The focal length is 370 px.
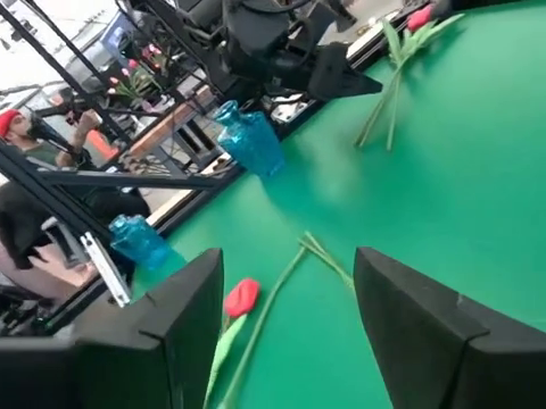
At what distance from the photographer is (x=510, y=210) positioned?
0.970ft

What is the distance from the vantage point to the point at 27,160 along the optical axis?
0.58 meters

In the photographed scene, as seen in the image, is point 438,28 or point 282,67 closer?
point 282,67

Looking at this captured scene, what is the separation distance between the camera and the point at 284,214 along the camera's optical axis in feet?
1.62

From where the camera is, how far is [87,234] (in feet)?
2.11

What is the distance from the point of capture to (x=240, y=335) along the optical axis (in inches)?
14.51

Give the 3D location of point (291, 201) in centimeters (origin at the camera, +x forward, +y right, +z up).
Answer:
(50.4, 2.5, 0.4)

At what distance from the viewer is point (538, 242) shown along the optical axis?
26.4 cm

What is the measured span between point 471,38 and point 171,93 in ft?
5.69

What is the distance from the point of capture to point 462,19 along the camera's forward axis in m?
0.59

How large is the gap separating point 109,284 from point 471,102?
59.2 centimetres

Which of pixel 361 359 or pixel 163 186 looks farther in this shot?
pixel 163 186

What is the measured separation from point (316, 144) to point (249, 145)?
10.5 centimetres

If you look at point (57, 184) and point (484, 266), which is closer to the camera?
point (484, 266)

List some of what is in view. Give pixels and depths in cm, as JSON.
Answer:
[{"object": "red-headed artificial tulip", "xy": [241, 298], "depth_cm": 38.3}]

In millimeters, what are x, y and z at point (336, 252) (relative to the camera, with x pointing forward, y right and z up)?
(379, 63, -49)

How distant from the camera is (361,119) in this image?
0.55 m

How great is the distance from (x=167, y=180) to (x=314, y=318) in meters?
0.41
